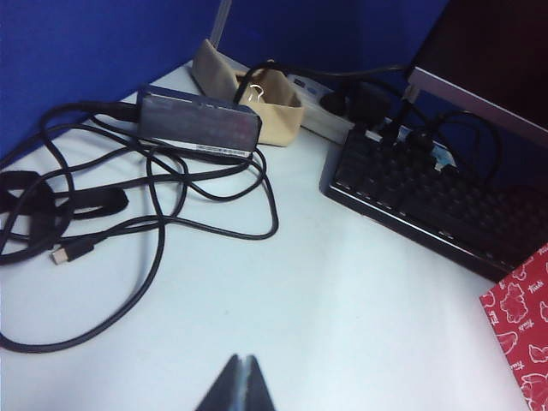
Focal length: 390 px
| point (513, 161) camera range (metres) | 0.57 |
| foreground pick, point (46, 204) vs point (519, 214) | point (46, 204) |
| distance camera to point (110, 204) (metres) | 0.28 |
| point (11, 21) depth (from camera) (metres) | 0.22 |
